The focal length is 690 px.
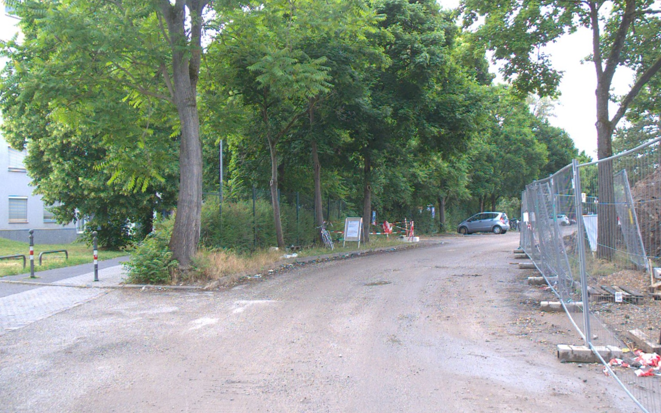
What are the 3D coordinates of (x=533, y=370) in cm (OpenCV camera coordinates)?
(198, 153, 670)

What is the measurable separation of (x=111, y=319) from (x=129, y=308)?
1.12 metres

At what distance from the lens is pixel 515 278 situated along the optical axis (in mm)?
14830

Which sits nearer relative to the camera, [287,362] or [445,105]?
[287,362]

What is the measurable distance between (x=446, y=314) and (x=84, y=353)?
5219 mm

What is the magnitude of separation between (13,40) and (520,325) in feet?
39.7

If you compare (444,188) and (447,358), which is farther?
(444,188)

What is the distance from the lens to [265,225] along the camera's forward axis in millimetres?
21616

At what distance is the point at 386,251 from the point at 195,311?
1564 centimetres

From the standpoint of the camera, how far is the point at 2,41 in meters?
14.9

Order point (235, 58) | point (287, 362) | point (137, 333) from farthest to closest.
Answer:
point (235, 58) → point (137, 333) → point (287, 362)

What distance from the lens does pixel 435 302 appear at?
11825 mm

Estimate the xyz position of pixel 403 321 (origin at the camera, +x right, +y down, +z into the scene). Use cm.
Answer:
(105, 158, 989)

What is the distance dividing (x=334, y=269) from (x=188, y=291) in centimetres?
553

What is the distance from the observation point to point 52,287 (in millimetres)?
14449

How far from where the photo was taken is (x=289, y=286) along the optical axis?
1423cm

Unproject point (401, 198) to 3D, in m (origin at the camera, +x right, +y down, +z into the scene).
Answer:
(4.49, -0.48, 43.96)

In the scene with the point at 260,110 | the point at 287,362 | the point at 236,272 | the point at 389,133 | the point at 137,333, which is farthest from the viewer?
the point at 389,133

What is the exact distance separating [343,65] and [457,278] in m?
6.51

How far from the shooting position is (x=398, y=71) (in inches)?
1074

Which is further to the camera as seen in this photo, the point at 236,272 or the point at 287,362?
the point at 236,272

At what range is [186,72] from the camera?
47.4 ft

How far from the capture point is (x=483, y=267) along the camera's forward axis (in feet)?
58.0
